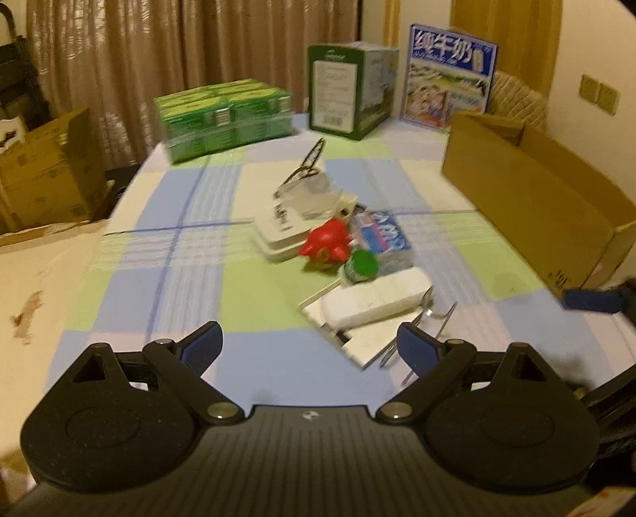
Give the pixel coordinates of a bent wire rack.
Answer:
[431, 324]

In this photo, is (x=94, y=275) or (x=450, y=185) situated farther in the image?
(x=450, y=185)

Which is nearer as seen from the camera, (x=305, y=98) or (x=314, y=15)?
(x=314, y=15)

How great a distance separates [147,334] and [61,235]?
90.7 cm

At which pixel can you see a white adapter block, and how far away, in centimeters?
[278, 231], 33.3 centimeters

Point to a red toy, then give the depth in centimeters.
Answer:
(328,245), 30.3 centimeters

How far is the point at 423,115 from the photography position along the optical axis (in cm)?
68.9

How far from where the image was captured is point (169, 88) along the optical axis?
4.137ft

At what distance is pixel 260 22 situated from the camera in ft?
3.64

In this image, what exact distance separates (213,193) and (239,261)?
16.4cm

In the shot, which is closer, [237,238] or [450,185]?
[237,238]

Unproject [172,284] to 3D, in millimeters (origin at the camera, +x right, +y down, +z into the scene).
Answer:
(-154, 35, 305)

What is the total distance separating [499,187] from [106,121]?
5.875 ft

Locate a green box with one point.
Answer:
(352, 90)

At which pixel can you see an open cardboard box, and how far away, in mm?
(533,199), 304 mm

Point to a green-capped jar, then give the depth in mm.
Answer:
[360, 267], 281 mm

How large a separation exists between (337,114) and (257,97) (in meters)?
0.17

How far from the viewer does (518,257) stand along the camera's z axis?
13.70 inches

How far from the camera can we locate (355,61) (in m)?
0.48

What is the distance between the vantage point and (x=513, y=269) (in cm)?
33.0

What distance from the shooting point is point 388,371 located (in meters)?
0.24

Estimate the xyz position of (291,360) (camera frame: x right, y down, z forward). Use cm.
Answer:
(-1.6, 9.3, 24.5)

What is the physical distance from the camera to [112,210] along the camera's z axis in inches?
44.68
